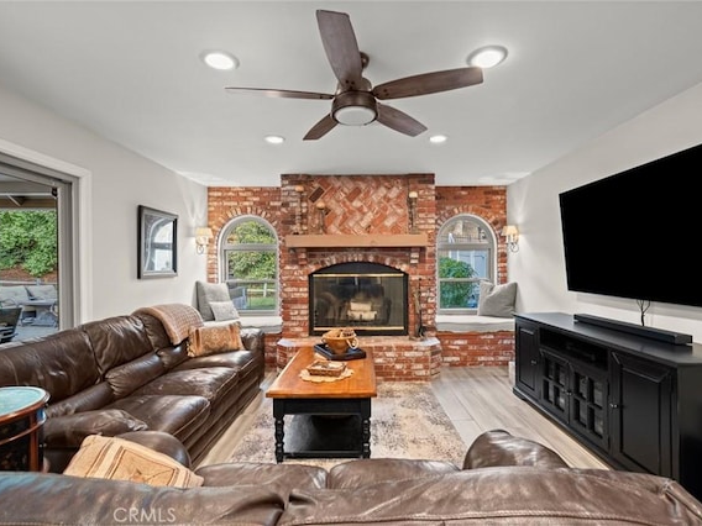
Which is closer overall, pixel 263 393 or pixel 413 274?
pixel 263 393

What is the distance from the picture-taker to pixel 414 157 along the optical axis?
12.6 ft

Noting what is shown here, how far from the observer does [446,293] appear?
5.49 meters

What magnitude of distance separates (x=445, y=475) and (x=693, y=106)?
2.96 m

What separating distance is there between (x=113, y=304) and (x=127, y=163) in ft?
4.56

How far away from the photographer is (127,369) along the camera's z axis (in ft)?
8.75

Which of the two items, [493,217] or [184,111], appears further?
[493,217]

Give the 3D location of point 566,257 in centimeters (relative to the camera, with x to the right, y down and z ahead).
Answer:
(207, -5, 337)

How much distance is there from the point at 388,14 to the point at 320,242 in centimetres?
310

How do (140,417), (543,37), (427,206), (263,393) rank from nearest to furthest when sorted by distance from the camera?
(543,37)
(140,417)
(263,393)
(427,206)

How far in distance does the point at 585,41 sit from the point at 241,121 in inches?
91.5

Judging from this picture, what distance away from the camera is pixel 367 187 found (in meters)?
4.68

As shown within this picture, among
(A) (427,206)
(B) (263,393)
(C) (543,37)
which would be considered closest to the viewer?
(C) (543,37)

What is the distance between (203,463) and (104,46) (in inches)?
101

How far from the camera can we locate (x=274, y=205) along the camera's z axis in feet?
17.8

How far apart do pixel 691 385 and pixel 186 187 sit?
5247mm

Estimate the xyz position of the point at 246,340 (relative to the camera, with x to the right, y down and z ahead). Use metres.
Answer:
(-1.08, 0.80, 3.74)

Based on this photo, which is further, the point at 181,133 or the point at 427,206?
the point at 427,206

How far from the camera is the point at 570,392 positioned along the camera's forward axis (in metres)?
2.74

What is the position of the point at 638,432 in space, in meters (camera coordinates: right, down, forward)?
(1.72, 1.02, 2.09)

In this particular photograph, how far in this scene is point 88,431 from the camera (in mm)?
1580

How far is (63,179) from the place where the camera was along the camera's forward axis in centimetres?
291

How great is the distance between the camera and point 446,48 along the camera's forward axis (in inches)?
73.5
